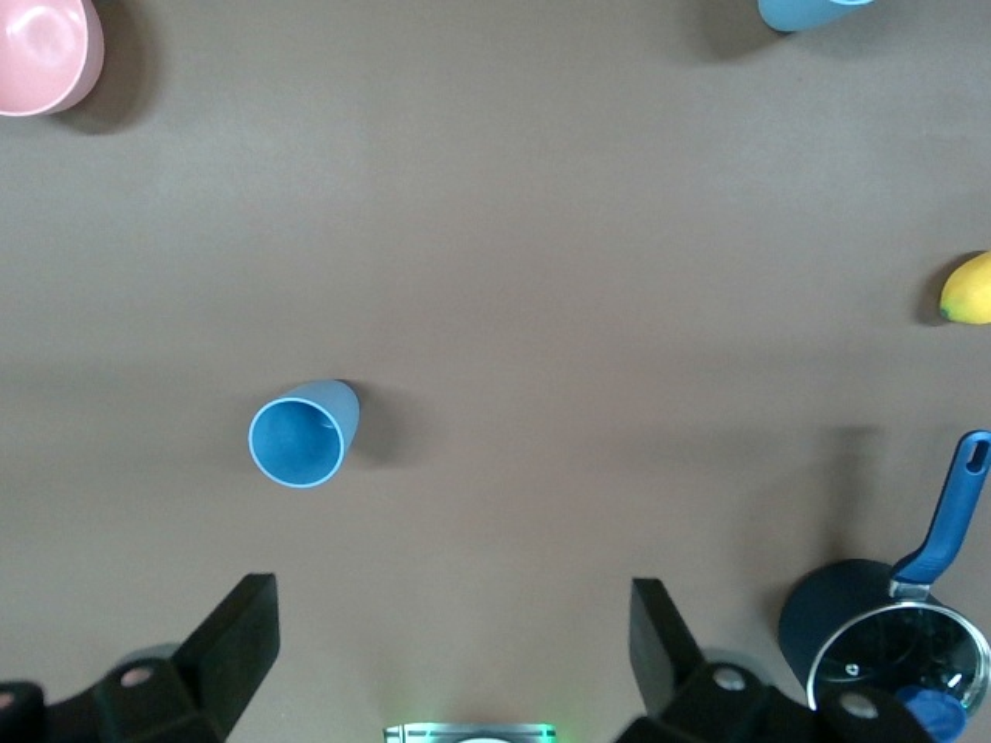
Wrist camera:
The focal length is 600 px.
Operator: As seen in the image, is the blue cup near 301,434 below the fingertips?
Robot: No
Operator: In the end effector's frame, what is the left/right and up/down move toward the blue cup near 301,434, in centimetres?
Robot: Left: 16.9cm; down: 4.1cm
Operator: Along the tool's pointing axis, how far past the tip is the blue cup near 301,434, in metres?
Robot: 0.390m
